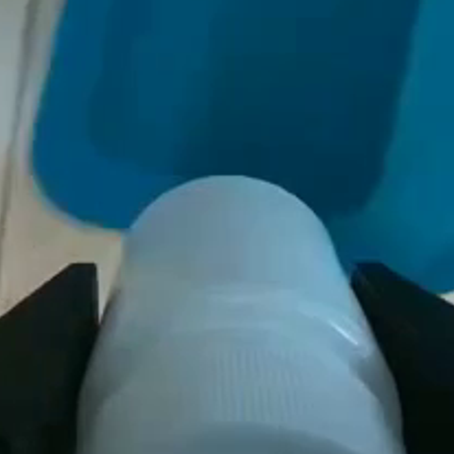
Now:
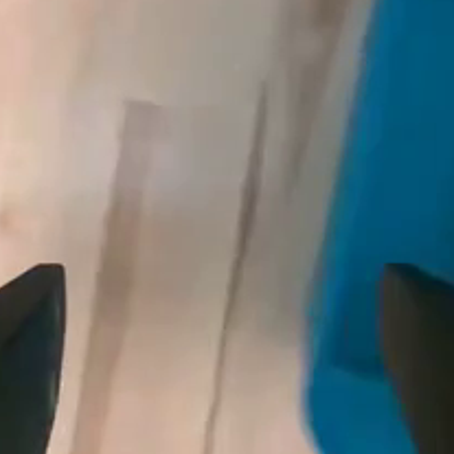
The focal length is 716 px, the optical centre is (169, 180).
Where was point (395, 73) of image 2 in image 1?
out of view
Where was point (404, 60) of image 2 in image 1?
out of view
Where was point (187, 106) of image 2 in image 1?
out of view
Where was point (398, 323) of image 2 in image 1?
on the gripper
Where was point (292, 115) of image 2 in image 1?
out of view
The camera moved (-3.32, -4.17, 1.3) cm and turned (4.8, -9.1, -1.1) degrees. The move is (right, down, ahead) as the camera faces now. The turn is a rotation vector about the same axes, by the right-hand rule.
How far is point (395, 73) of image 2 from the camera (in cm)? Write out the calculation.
In image 1: out of view, so can't triangulate
Depth by eye ≈ 23.0 cm
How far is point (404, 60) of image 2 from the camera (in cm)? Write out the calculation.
In image 1: out of view, so can't triangulate
Depth by eye ≈ 23.0 cm
